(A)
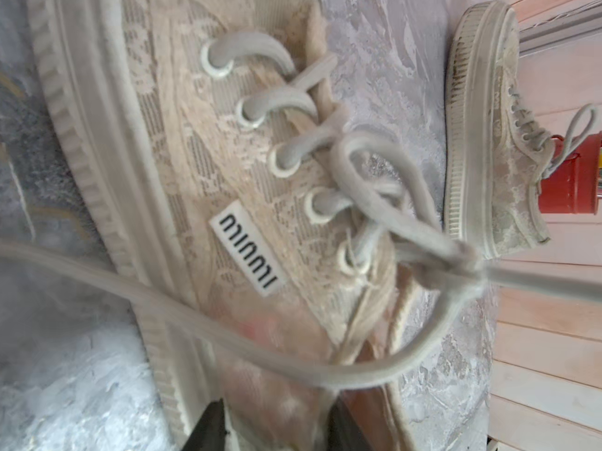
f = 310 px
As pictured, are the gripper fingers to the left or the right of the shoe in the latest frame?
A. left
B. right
B.
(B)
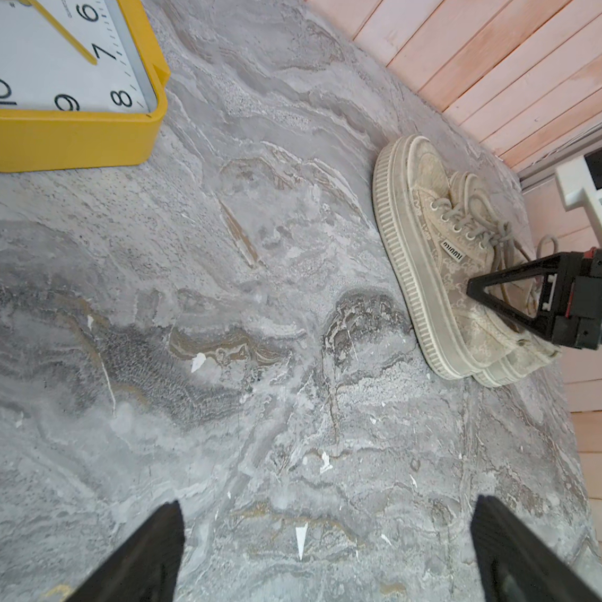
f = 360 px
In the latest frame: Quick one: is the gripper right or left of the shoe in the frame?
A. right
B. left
B.
